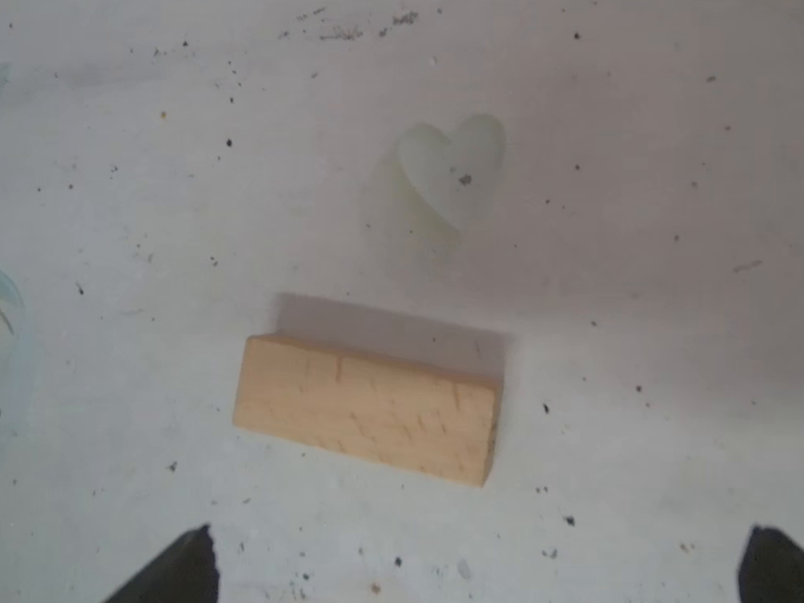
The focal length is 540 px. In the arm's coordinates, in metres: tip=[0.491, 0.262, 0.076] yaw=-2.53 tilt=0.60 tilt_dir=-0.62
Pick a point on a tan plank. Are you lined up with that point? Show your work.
Tan plank: pixel (370, 411)
Going straight down, the gripper lands at: (521, 463)
Error right in the picture ≈ -0.040 m
Error up in the picture ≈ 0.015 m
Picture right, in the arm's axes = (cos(yaw), sin(yaw)) = (cos(-2.53), sin(-2.53)) = (-0.819, -0.574)
Picture up, in the arm's axes = (-sin(yaw), cos(yaw)) = (0.574, -0.819)
Move = error right * picture right + error up * picture up = -0.040 * (-0.819, -0.574) + 0.015 * (0.574, -0.819) = (0.041, 0.011) m
Target = tip + move = (0.491, 0.262) + (0.041, 0.011) = (0.532, 0.273) m
Distance to move = sqrt(0.041^2 + 0.011^2) = 0.042 m
Lined up (within 0.02 m)? 0.042 >= 0.02, so no
